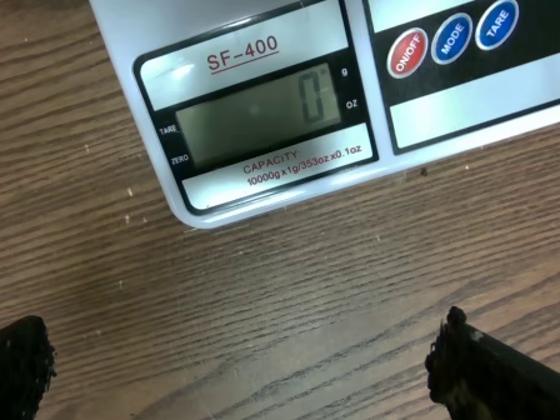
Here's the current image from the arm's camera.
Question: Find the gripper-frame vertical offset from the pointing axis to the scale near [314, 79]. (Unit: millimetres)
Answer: 49 mm up

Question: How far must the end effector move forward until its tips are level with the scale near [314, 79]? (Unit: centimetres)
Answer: 6 cm

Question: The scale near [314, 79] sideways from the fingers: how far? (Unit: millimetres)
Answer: 21 mm to the right

